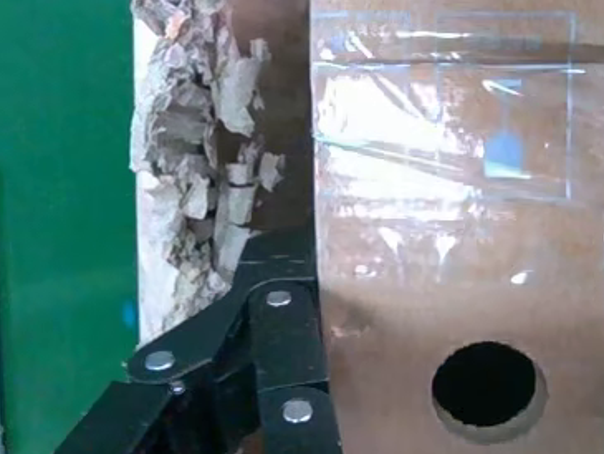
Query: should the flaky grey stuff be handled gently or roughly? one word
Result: Gently
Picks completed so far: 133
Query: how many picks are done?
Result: 133 picks
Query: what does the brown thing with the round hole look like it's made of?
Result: Cardboard, with clear tape
Query: Estimate depth: the taped cardboard box at (x=464, y=151). Round it. Reply in plain English.
Result: The taped cardboard box at (x=464, y=151) has a depth from the camera of 12 centimetres.
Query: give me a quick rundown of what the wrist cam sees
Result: A brown surface with shiny clear tape across its top and a round dark hole near the bottom fills the right side. To its left is a strip of rough, flaky grey material next to a green surface. Black jointed gripper parts with silver pins reach in from the bottom.
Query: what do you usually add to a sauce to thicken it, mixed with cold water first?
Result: Cornstarch
